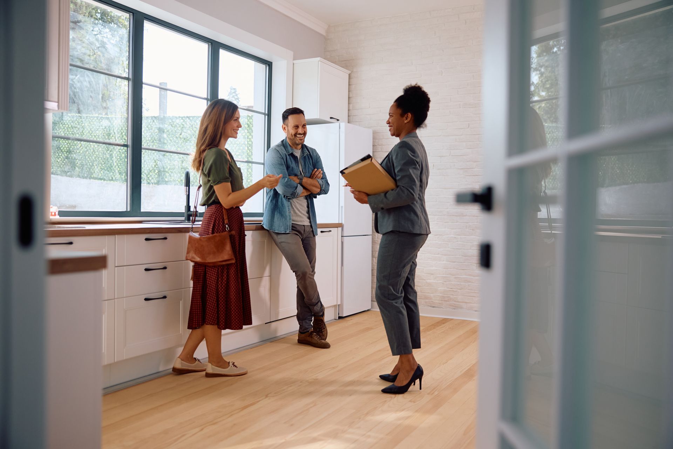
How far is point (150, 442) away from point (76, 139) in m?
2.11

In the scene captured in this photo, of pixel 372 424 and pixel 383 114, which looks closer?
pixel 372 424

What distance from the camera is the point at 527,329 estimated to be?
81 cm

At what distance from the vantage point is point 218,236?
2.65 metres

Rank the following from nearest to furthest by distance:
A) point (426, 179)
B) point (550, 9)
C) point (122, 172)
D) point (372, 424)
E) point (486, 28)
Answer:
point (550, 9) → point (486, 28) → point (372, 424) → point (426, 179) → point (122, 172)

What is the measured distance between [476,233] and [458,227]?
177 millimetres

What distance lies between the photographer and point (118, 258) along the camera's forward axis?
98.1 inches

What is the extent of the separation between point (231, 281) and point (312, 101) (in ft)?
8.28

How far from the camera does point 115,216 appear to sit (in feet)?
11.3

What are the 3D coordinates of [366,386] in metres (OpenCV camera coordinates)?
(0.16, 0.86, 2.69)

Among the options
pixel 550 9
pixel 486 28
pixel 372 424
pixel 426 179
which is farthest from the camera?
pixel 426 179

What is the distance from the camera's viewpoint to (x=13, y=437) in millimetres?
712

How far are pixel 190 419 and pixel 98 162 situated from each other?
198 centimetres

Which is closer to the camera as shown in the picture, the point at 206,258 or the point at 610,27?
the point at 610,27

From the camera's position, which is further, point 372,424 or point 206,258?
point 206,258

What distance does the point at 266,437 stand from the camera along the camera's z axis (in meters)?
2.02

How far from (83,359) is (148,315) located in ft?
5.09

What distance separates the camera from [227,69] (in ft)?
14.7

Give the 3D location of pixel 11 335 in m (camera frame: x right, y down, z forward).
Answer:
(-0.45, 0.15, 0.70)

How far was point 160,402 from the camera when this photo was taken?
93.7 inches

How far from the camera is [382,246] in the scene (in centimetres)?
255

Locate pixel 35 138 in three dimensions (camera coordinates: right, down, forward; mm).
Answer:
(-435, -124, 727)

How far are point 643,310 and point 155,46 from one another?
3.94m
